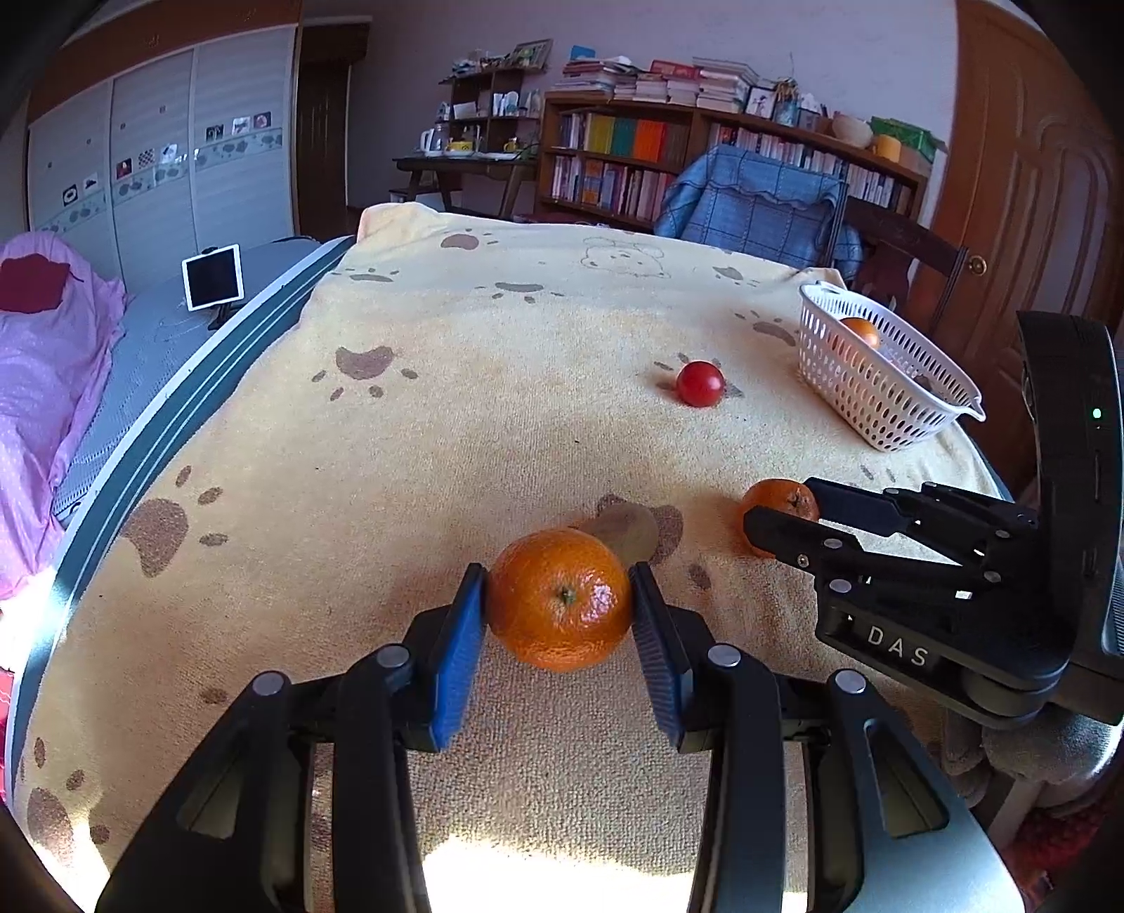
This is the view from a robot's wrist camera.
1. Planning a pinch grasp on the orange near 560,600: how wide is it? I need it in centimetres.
3.8 cm
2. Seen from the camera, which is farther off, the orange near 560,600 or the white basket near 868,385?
The white basket
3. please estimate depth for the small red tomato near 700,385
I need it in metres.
0.255 m
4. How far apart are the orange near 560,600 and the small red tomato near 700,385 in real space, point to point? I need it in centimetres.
19.5 cm
